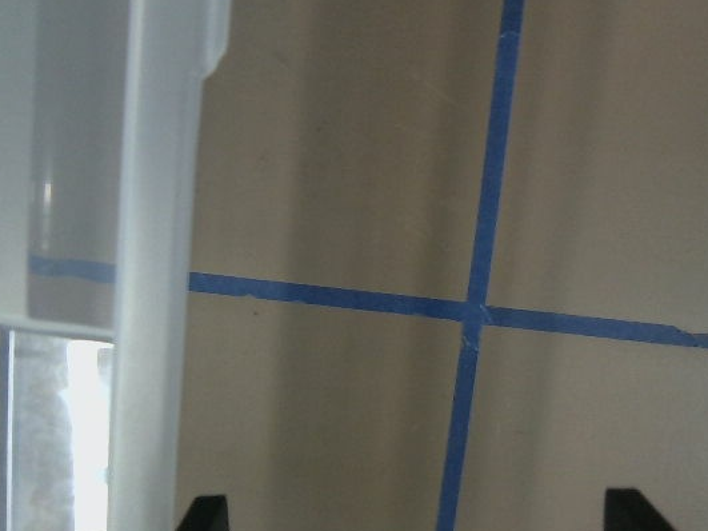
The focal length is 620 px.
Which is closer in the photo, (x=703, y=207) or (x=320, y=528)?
(x=703, y=207)

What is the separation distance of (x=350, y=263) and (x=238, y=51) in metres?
0.12

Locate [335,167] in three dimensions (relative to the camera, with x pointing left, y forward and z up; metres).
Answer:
(0.009, 0.308, 0.048)

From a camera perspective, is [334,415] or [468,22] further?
[334,415]

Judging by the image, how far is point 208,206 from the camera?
313 millimetres

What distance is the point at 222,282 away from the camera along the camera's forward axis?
318mm

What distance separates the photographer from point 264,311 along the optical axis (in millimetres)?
319

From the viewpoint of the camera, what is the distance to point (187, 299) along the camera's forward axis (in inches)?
12.61

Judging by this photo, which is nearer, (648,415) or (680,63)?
(680,63)

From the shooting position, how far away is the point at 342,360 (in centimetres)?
32.1

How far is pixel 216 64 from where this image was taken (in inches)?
11.95

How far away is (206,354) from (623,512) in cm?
23.5

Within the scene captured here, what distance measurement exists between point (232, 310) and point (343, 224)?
0.07m

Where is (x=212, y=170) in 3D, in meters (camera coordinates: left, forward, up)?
(0.070, 0.311, 0.047)

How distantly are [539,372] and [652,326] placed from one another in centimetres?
6.1

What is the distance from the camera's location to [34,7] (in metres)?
0.30

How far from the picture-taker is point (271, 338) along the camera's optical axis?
0.32 metres

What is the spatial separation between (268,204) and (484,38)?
0.13 m

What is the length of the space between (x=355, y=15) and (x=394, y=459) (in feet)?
0.74

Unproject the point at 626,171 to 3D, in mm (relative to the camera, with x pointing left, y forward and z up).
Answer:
(-133, 302, 46)

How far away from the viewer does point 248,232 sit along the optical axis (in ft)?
1.03
